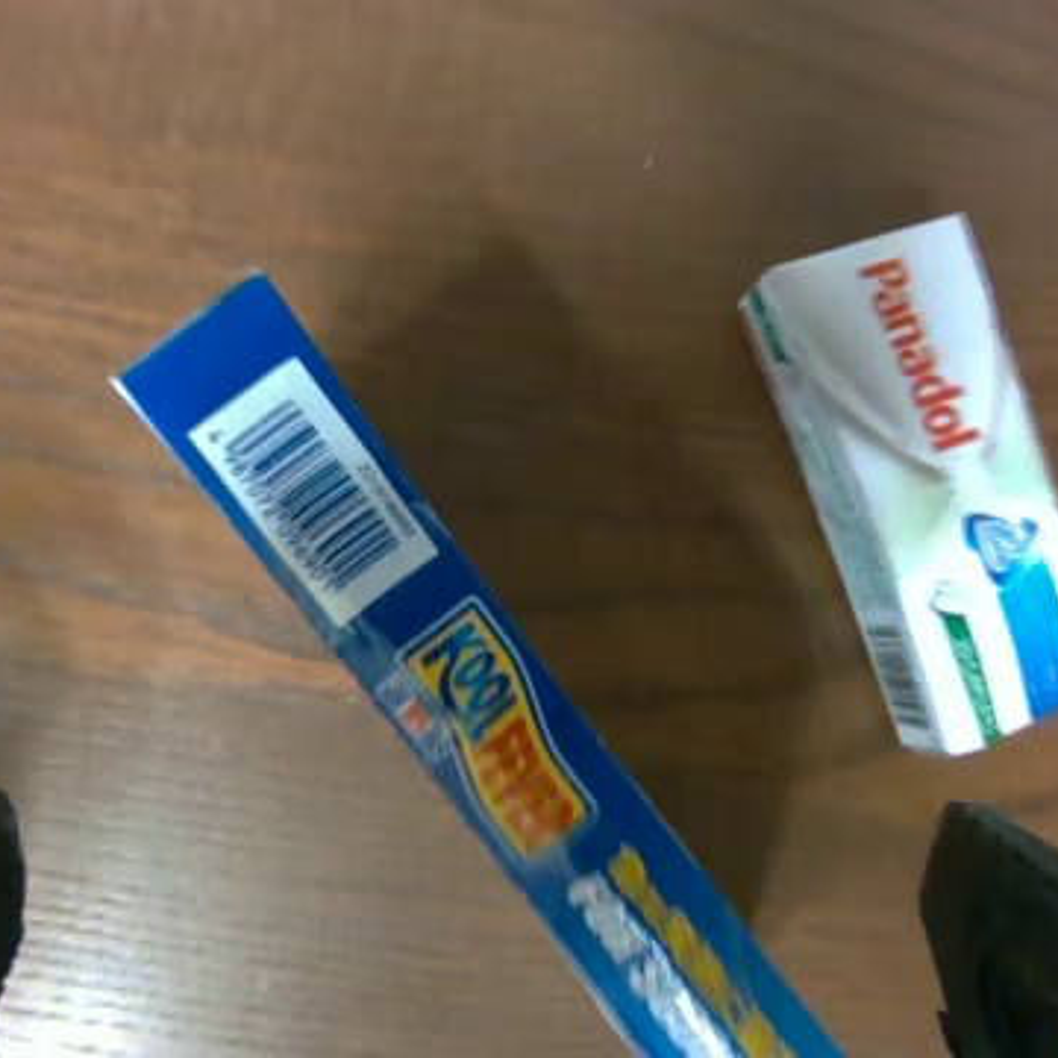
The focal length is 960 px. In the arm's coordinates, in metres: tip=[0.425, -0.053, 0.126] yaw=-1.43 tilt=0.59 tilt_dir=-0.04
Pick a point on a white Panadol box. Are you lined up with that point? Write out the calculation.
White Panadol box: at (947, 486)
Spot straight below the gripper: (406, 753)
Gap right in the image ≈ 0.121 m
Gap up in the image ≈ 0.062 m
Image right, in the arm's axes = (cos(yaw), sin(yaw)) = (cos(-1.43), sin(-1.43)) = (0.140, -0.990)
Image up, in the arm's axes = (-sin(yaw), cos(yaw)) = (0.990, 0.140)
Move = gap right · image right + gap up · image up = 0.121 · (0.140, -0.990) + 0.062 · (0.990, 0.140) = (0.078, -0.111) m
Target = tip + move = (0.425, -0.053) + (0.078, -0.111) = (0.503, -0.164) m
Length of the move = √(0.078² + (-0.111)²) = 0.136 m
Lined up (within 0.02 m)? 0.136 ≥ 0.02, so no
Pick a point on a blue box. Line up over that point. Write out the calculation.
Blue box: at (424, 706)
Spot straight below the gripper: (406, 753)
Gap right in the image ≈ -0.003 m
Gap up in the image ≈ 0.016 m
Image right, in the arm's axes = (cos(yaw), sin(yaw)) = (cos(-1.43), sin(-1.43)) = (0.140, -0.990)
Image up, in the arm's axes = (-sin(yaw), cos(yaw)) = (0.990, 0.140)
Move = gap right · image right + gap up · image up = -0.003 · (0.140, -0.990) + 0.016 · (0.990, 0.140) = (0.015, 0.005) m
Target = tip + move = (0.425, -0.053) + (0.015, 0.005) = (0.440, -0.048) m
Length of the move = √(0.015² + 0.005²) = 0.016 m
Lined up already (within 0.02 m)? 0.016 < 0.02, so yes
